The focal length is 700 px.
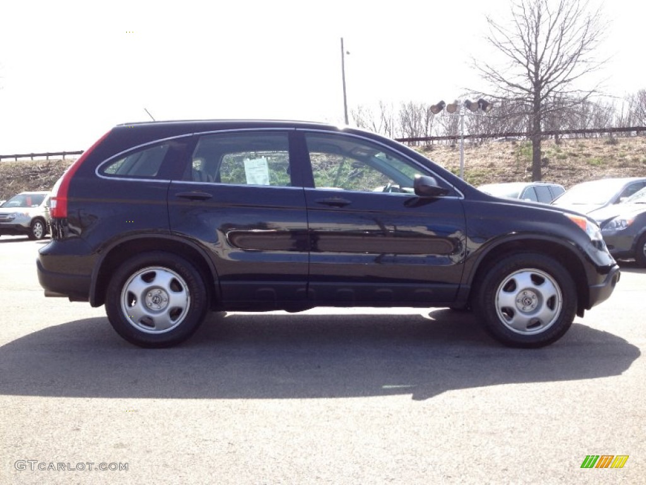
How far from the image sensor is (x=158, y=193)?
18.4 ft

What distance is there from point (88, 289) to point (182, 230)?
0.88m

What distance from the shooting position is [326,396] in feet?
14.6

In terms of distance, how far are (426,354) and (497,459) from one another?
84.9 inches

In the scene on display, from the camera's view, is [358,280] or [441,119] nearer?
[358,280]

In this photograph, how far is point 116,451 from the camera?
3527 mm

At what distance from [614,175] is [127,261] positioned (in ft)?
107

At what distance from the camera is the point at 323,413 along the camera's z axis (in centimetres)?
412

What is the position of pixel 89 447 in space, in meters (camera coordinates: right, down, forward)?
(-1.18, 1.04, 3.57)

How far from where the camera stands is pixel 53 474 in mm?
3260

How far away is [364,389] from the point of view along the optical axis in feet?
15.0

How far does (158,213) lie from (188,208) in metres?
0.23

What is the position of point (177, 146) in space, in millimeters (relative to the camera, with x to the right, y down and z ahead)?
(-1190, -782, 5762)

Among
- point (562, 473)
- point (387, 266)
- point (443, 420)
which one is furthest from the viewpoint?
point (387, 266)

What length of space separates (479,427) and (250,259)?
2.41 m

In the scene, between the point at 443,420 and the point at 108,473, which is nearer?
the point at 108,473

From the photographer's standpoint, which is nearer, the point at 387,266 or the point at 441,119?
the point at 387,266

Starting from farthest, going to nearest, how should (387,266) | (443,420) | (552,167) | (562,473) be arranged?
(552,167) → (387,266) → (443,420) → (562,473)

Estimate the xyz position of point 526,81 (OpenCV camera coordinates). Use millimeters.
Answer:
(8814, -6983, 30500)

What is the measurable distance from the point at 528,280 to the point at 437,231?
0.85 meters

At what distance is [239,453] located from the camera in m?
3.51

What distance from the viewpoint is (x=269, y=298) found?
18.5ft

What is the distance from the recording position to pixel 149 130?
5.81m
